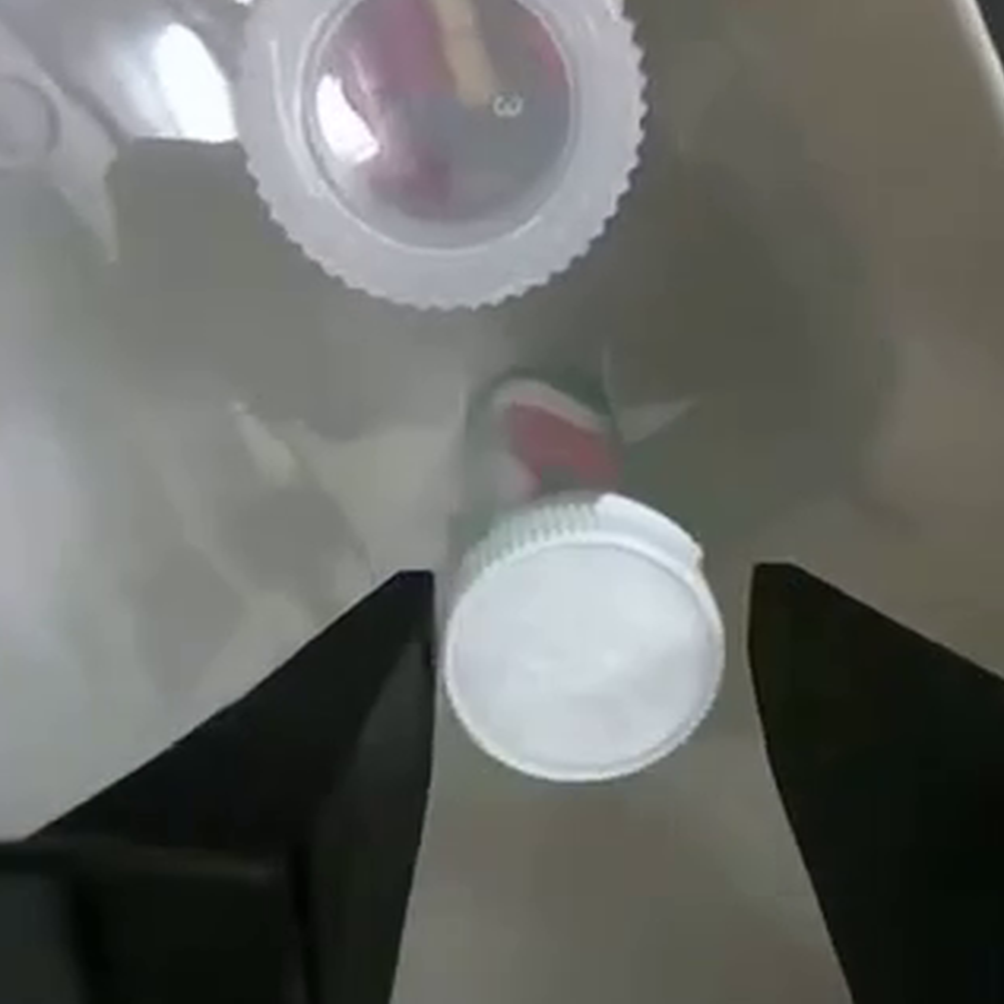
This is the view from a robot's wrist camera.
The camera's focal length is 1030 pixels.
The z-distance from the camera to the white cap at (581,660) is 9.3 centimeters.
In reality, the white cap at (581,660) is 2.5 centimeters wide.
